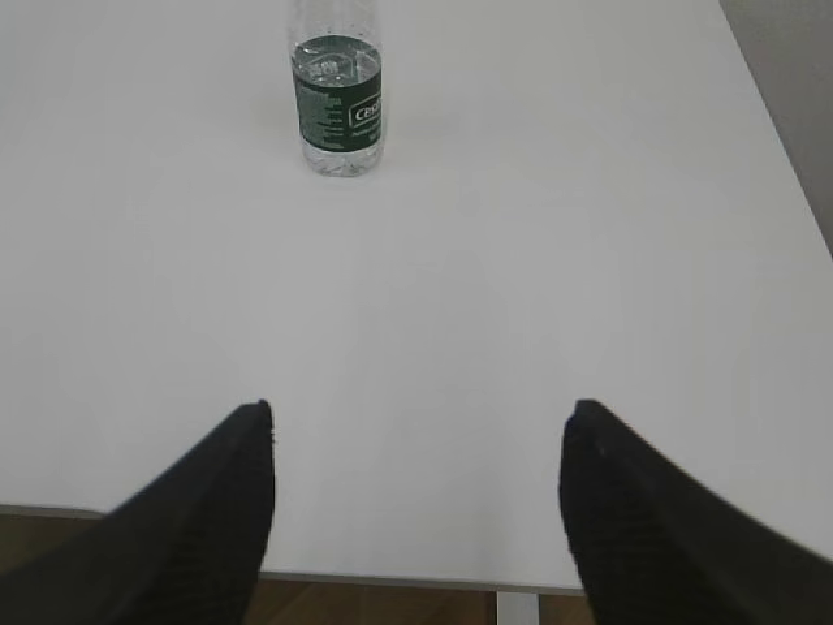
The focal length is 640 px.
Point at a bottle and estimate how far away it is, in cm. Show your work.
Position in the image: (333, 33)
Opposite edges: (296, 89), (380, 86)
Apparent size = sqrt((380 - 296)**2 + (89 - 86)**2) = 84 px
Actual size ~ 5.6 cm
Distance = focal length * actual size / apparent size = 640 * 5.6 / 84 = 42.7 cm
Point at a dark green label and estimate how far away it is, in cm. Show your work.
Position in the image: (340, 117)
Opposite edges: (298, 111), (380, 111)
Apparent size = 380 - 298 = 82 px
Actual size ~ 5.6 cm
Distance = focal length * actual size / apparent size = 640 * 5.6 / 82 = 43.7 cm
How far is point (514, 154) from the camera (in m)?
0.50
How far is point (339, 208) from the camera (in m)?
0.46
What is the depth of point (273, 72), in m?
0.55
